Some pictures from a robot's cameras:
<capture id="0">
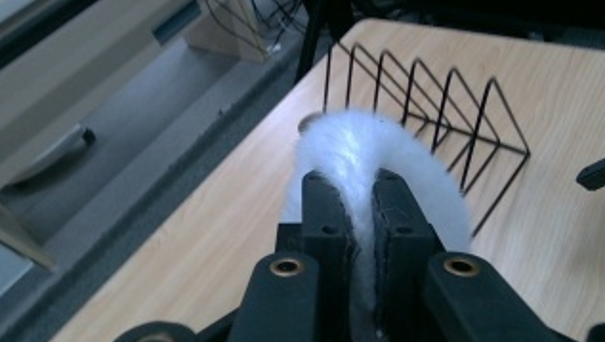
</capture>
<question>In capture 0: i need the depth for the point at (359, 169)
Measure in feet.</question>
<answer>0.4</answer>
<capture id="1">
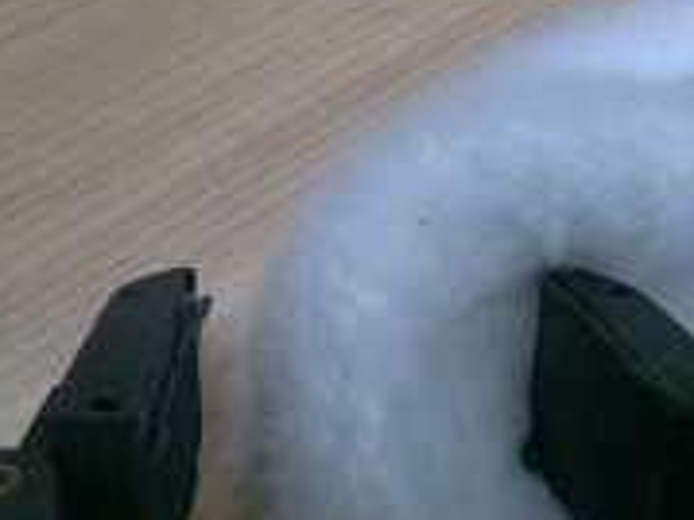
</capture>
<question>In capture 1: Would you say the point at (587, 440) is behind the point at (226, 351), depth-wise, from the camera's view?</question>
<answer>no</answer>
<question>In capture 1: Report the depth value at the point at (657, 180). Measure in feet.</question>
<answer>0.3</answer>
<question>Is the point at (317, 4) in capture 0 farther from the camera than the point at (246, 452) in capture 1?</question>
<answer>yes</answer>
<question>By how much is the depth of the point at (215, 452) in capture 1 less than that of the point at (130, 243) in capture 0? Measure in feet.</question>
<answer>4.2</answer>
